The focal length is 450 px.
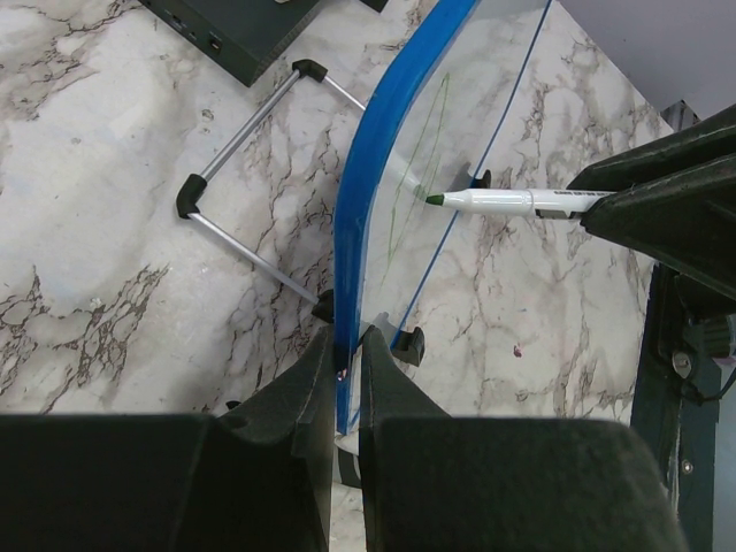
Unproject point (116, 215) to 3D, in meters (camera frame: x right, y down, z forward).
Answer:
(-0.134, -0.035, 0.234)

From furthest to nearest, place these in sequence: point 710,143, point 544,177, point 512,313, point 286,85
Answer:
point 544,177 → point 512,313 → point 286,85 → point 710,143

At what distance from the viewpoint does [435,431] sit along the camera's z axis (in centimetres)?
3.2

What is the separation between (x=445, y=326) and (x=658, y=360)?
25.8cm

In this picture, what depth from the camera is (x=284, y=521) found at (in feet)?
0.195

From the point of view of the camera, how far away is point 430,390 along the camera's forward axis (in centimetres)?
30.0

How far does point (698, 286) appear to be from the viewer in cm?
45.4

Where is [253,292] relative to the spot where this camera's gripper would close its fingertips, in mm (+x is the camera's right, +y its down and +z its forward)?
(-61, -12, 110)

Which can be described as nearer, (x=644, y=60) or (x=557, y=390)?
(x=557, y=390)

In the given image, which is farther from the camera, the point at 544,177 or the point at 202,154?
the point at 544,177

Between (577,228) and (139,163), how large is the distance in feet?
1.235

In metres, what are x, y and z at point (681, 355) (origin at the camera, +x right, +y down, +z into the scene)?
(0.310, 0.075, 0.447)

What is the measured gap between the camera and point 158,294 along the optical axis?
0.233m

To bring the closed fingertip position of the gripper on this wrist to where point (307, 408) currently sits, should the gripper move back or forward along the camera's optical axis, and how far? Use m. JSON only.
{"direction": "back", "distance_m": 0.067}

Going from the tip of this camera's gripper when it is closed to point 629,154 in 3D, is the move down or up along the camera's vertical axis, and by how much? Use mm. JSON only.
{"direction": "up", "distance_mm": 62}

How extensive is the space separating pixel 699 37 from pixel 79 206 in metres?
0.689

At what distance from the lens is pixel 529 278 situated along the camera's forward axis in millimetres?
378

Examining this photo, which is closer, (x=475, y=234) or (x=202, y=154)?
(x=202, y=154)

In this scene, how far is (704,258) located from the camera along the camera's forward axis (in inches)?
6.24

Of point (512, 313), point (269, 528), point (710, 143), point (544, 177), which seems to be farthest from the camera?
point (544, 177)

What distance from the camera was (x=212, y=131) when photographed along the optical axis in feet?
0.899

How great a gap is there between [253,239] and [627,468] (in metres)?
0.255

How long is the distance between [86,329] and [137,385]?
36mm

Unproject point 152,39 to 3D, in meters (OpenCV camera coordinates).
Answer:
(-0.134, -0.147, 0.272)

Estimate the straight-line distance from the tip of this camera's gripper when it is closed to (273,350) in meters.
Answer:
0.119

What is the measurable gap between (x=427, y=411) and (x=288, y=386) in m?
0.030

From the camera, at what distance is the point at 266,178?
283mm
